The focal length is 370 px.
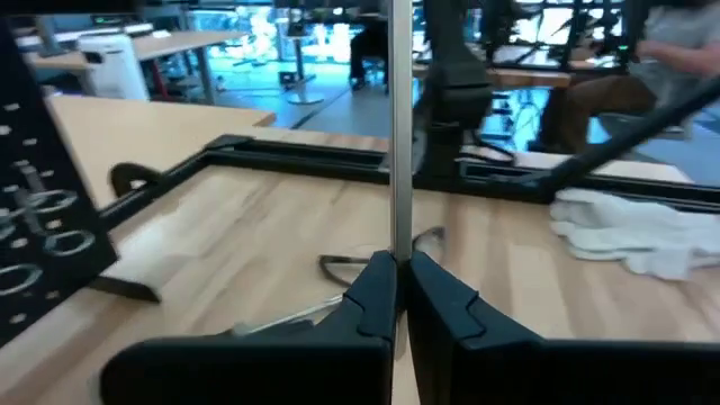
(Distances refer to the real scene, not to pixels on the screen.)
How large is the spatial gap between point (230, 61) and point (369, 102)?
181.8 cm

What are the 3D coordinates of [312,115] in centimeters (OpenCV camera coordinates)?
(-47.2, -83.4, 338.0)

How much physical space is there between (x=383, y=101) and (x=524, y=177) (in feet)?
11.58

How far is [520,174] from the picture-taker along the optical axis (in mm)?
509

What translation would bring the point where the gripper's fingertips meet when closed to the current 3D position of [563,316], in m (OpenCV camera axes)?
(0.166, 0.079, 0.208)

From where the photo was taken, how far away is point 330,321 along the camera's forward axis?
0.216ft

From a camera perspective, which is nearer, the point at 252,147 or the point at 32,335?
the point at 32,335

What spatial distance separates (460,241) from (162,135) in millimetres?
633

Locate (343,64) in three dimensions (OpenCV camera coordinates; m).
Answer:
(-0.235, -1.699, 4.396)

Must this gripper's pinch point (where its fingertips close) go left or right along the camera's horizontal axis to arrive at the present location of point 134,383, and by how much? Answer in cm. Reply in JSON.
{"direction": "left", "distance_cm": 3.3}

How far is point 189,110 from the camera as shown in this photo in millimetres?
891

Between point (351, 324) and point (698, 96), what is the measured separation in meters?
0.50

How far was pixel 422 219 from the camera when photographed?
45.2cm

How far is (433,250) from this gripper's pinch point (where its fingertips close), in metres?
0.30

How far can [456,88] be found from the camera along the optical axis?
0.43 meters

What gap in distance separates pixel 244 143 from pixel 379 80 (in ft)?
13.25

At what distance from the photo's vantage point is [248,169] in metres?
0.58

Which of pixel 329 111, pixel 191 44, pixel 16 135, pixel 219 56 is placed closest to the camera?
pixel 16 135

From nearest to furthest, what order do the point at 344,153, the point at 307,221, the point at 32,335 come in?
the point at 32,335, the point at 307,221, the point at 344,153

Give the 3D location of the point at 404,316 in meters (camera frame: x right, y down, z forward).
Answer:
(0.010, 0.028, 0.091)

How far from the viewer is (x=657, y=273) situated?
35.8cm

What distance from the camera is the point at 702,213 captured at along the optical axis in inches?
17.17

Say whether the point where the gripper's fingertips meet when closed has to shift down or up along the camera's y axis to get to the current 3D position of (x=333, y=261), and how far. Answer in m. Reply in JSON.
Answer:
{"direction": "down", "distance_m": 0.038}

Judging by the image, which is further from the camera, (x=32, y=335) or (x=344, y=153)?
(x=344, y=153)

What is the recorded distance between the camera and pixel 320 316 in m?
0.32

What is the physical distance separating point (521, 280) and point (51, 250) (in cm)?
40.7

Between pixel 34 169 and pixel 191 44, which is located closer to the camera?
pixel 34 169
